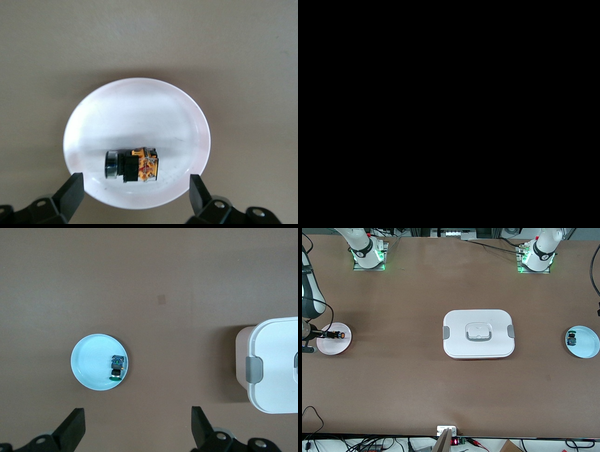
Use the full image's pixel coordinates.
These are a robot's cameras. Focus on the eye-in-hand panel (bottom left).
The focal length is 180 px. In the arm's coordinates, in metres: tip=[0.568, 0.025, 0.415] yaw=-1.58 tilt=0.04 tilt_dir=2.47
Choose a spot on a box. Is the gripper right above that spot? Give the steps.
Box: pixel (275, 363)
Spot straight below the gripper: (151, 345)
Offset right in the picture ≈ 0.299 m
Offset up in the picture ≈ -0.027 m
Picture right, in the arm's axes = (cos(yaw), sin(yaw)) = (cos(-1.58), sin(-1.58)) = (-0.009, -1.000)
Picture up, in the arm's axes = (-sin(yaw), cos(yaw)) = (1.000, -0.009)
Move = offset right * picture right + offset up * picture up = 0.299 * (-0.009, -1.000) + (-0.027) * (1.000, -0.009) = (-0.030, -0.299) m
Goal = tip + move = (0.568, 0.025) + (-0.030, -0.299) = (0.538, -0.274) m
Distance to move = sqrt((-0.030)^2 + (-0.299)^2) = 0.301 m
Lined up (within 0.02 m)? 0.301 >= 0.02, so no
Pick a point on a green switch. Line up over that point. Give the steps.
Green switch: pixel (117, 367)
Spot straight below the gripper: (151, 345)
Offset right in the picture ≈ -0.105 m
Offset up in the picture ≈ -0.064 m
Picture right, in the arm's axes = (cos(yaw), sin(yaw)) = (cos(-1.58), sin(-1.58)) = (-0.009, -1.000)
Picture up, in the arm's axes = (-sin(yaw), cos(yaw)) = (1.000, -0.009)
Move = offset right * picture right + offset up * picture up = -0.105 * (-0.009, -1.000) + (-0.064) * (1.000, -0.009) = (-0.063, 0.106) m
Goal = tip + move = (0.568, 0.025) + (-0.063, 0.106) = (0.505, 0.131) m
Distance to move = sqrt((-0.063)^2 + 0.106^2) = 0.123 m
Lined up to begin with (within 0.02 m)? 0.123 >= 0.02, so no
